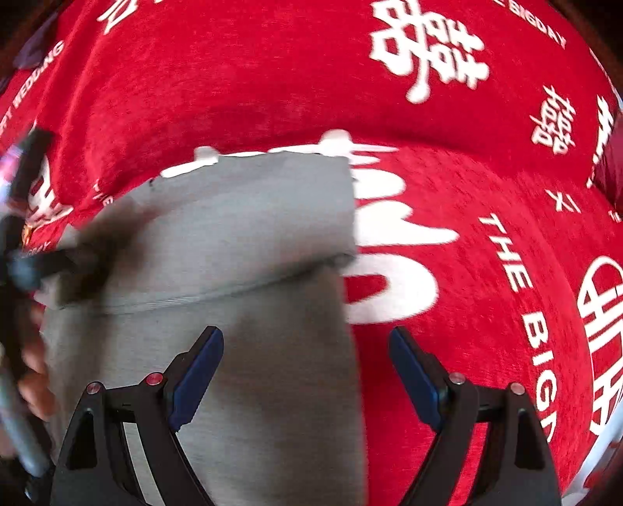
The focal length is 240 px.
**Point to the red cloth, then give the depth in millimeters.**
[487, 273], 162 millimeters

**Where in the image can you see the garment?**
[253, 218]

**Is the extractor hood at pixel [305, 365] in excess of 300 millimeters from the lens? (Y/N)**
not in the image

